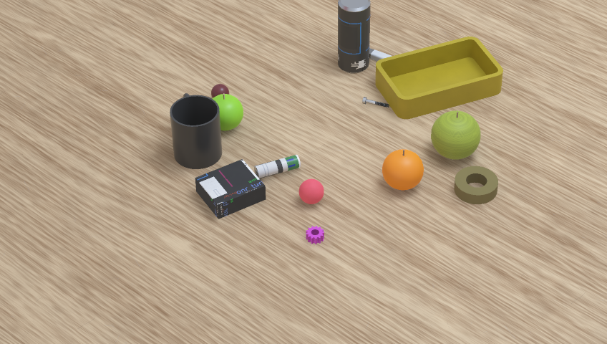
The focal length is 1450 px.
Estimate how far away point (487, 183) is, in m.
2.209
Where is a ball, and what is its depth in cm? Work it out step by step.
Location: (311, 191)
Opposite edges: (299, 191), (323, 191)
Apparent size = 323 - 299 = 24 px
Actual size: about 3.7 cm
Distance = focal length * actual size / apparent size = 1450 * 3.7 / 24 = 223.5 cm
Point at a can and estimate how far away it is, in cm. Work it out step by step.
Location: (353, 35)
Opposite edges: (338, 36), (369, 36)
Apparent size = 369 - 338 = 31 px
Actual size: about 5.2 cm
Distance = focal length * actual size / apparent size = 1450 * 5.2 / 31 = 243.2 cm
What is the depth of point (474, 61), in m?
2.458
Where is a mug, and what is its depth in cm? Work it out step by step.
Location: (196, 131)
Opposite edges: (193, 95), (198, 168)
Apparent size = sqrt((198 - 193)^2 + (168 - 95)^2) = 73 px
Actual size: about 11.4 cm
Distance = focal length * actual size / apparent size = 1450 * 11.4 / 73 = 226.4 cm
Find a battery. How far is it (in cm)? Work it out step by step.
Location: (277, 166)
Opposite edges: (254, 172), (299, 160)
Apparent size = sqrt((299 - 254)^2 + (172 - 160)^2) = 47 px
Actual size: about 7.3 cm
Distance = focal length * actual size / apparent size = 1450 * 7.3 / 47 = 225.2 cm
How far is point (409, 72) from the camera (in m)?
2.436
